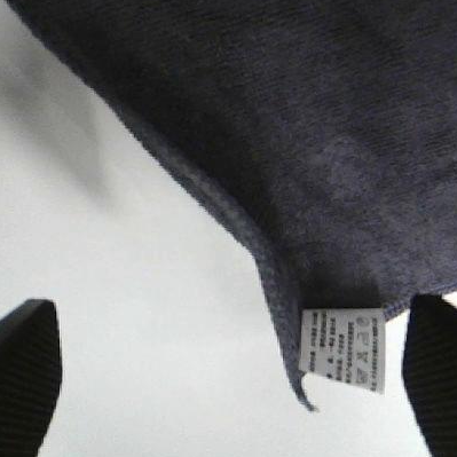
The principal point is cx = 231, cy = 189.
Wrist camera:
**Estimate where the tag is relative to the camera in 3D, returning x, y, z in mm with axes x forward, y right, z up.**
(174, 34, -49)

